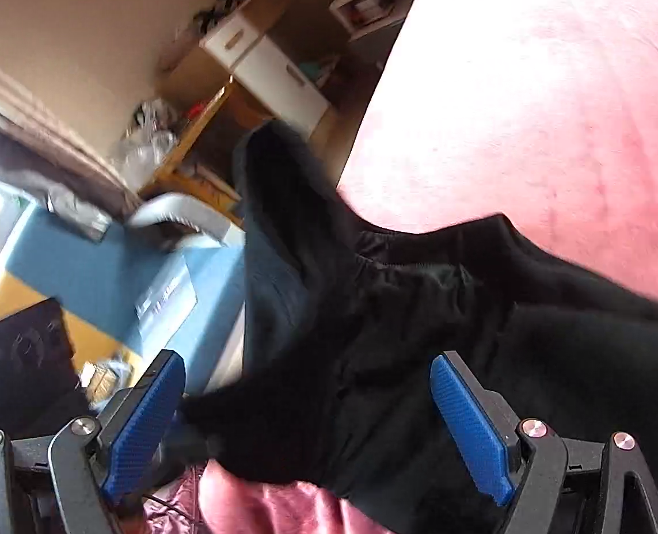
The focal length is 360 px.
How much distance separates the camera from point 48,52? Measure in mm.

Roughly 955 millimetres

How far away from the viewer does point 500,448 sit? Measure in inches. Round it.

Roughly 3 inches

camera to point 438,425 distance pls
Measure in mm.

Roughly 225 millimetres

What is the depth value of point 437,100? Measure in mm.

Roughly 431 millimetres

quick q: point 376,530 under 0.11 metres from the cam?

Nope

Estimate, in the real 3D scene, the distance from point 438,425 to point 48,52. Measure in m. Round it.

Roughly 1.81 metres

